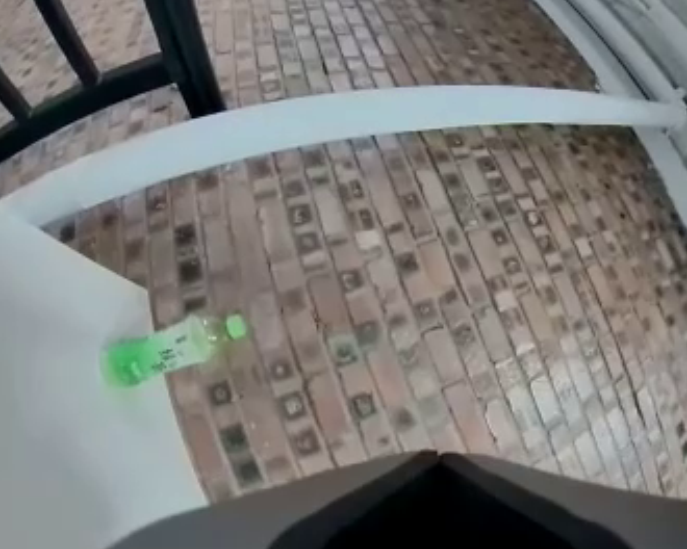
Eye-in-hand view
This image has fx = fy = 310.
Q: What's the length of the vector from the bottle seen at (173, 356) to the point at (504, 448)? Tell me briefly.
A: roughly 65.4 centimeters
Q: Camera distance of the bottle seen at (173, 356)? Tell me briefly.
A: Roughly 44.9 centimeters.
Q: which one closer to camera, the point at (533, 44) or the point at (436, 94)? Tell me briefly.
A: The point at (436, 94).
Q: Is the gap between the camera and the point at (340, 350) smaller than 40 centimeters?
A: no
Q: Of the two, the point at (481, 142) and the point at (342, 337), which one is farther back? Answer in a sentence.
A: The point at (481, 142) is farther.
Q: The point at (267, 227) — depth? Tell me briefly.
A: 72.0 centimeters from the camera.
